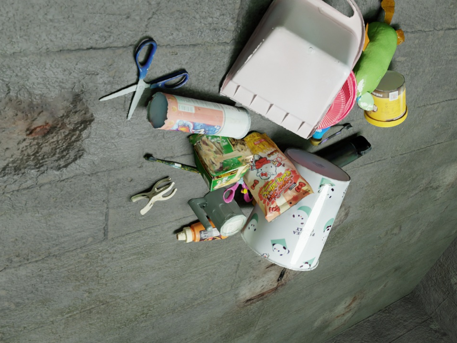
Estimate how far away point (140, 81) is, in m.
0.790
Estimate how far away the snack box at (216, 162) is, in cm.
99.3
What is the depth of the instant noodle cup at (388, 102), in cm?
118.5
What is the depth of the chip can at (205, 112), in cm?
88.0
